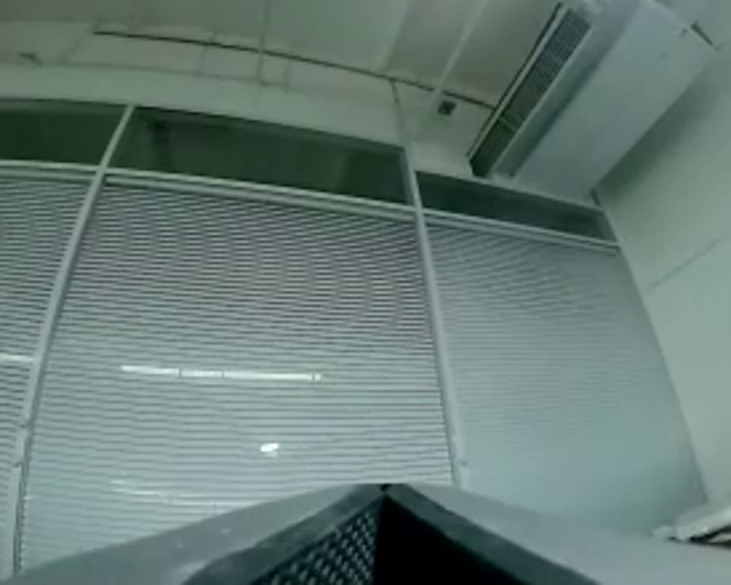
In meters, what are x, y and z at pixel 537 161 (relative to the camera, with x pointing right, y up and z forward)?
(0.919, 0.700, 1.989)

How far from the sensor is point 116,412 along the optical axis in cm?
102.4

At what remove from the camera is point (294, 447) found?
3.727 ft

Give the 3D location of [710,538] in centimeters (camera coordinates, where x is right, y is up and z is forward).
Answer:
(116.3, -84.6, 98.3)

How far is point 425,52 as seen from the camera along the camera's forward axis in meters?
2.151

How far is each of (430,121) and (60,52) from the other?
205.1 centimetres

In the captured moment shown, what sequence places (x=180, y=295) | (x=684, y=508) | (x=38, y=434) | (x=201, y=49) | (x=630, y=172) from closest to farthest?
(x=38, y=434)
(x=180, y=295)
(x=684, y=508)
(x=201, y=49)
(x=630, y=172)

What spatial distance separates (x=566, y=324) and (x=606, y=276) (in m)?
0.498

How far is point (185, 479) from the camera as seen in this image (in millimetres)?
1003

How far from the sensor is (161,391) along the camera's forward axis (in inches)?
43.11

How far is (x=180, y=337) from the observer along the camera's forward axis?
118.6cm

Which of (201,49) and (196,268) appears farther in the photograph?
(201,49)

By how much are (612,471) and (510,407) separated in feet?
1.742

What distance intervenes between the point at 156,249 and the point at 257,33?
147.7 cm

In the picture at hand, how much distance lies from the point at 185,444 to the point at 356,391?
0.539 m

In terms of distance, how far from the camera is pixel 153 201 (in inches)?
54.41

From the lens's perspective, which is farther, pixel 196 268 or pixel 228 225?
pixel 228 225

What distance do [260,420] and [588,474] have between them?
1.215 m

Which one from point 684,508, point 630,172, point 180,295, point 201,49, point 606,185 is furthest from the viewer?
point 606,185

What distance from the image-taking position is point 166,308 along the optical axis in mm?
1215

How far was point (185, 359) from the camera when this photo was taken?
3.811 feet

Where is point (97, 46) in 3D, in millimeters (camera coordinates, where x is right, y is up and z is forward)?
(-1424, 1285, 1706)

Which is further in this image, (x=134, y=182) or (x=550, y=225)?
(x=550, y=225)
